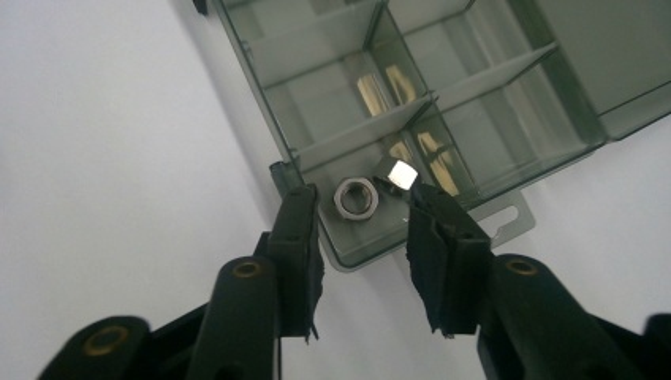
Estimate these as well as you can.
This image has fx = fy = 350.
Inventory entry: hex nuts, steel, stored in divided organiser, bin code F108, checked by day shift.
When you look at this photo, can you tell me which of the two, point [477, 288] or the box lid at [614, 48], is positioned farther away from the camera that took it?
box lid at [614, 48]
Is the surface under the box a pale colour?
Yes, it's whitish.
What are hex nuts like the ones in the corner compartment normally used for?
Fastening onto bolts
Find the difference in distance from the camera, point [581, 250] versus point [284, 43]. Use centimeters.
3.9
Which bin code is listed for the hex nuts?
F108
Say the depth of point [38, 95]. Use centimeters.
16.8
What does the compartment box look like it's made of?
It seems to be made of translucent grey plastic.
Please report the distance between the lens and point [630, 293]. Use centimeters.
18.8
